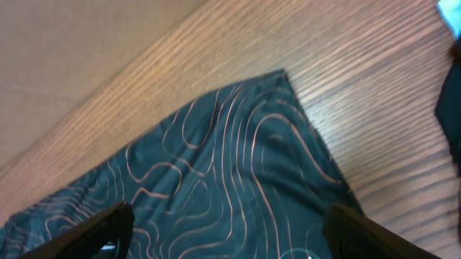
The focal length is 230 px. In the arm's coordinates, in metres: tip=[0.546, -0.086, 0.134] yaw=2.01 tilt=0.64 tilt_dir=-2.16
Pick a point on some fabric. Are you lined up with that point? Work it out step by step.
Fabric: pixel (227, 179)
Going straight down, the gripper lands at: (281, 180)
Offset right in the picture: about -0.055 m
Offset up in the picture: about -0.002 m
Picture right, in the arm's axes = (cos(yaw), sin(yaw)) = (cos(2.01), sin(2.01)) = (-0.425, 0.905)
Picture up, in the arm's axes = (-sin(yaw), cos(yaw)) = (-0.905, -0.425)
Move = offset right * picture right + offset up * picture up = -0.055 * (-0.425, 0.905) + (-0.002) * (-0.905, -0.425) = (0.025, -0.049) m
Goal = tip + move = (0.546, -0.086) + (0.025, -0.049) = (0.571, -0.135) m
Length of the move = sqrt(0.025^2 + (-0.049)^2) = 0.055 m
Lined up (within 0.02 m)? 0.055 >= 0.02, so no
